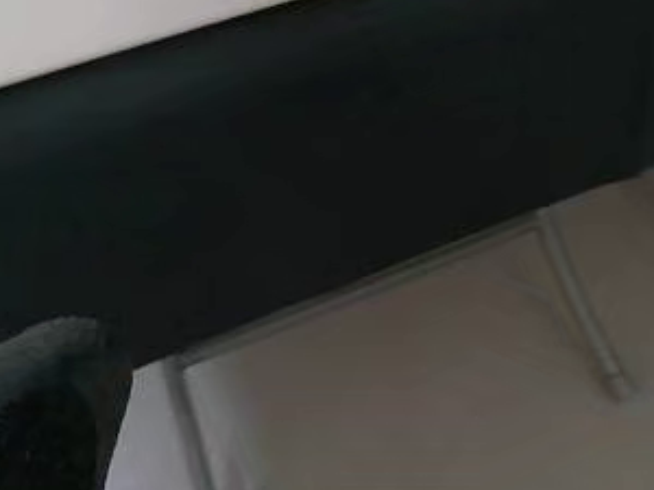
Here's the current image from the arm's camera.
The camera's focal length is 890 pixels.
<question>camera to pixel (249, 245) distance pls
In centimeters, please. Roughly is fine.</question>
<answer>It's 25 centimeters away.</answer>
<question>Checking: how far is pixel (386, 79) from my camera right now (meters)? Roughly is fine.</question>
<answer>It's about 0.23 meters away.</answer>
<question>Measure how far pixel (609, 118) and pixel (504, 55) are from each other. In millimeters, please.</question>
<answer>About 52 millimeters.</answer>
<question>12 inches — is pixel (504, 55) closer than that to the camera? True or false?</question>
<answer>true</answer>
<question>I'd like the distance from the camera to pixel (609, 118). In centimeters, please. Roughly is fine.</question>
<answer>About 27 centimeters.</answer>
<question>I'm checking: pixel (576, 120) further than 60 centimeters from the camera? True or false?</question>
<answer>false</answer>
